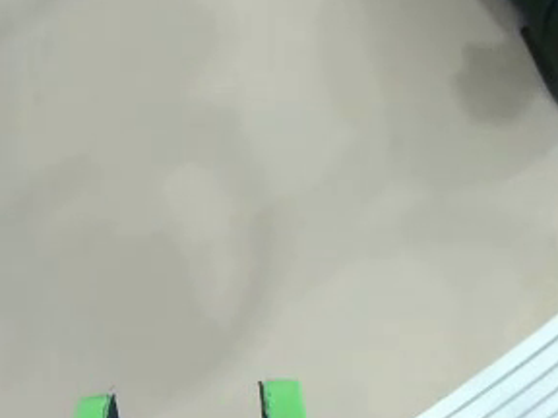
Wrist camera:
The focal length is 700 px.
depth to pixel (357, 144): 37.0 cm
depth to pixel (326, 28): 34.6 cm
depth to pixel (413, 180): 38.6 cm
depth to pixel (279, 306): 38.9 cm
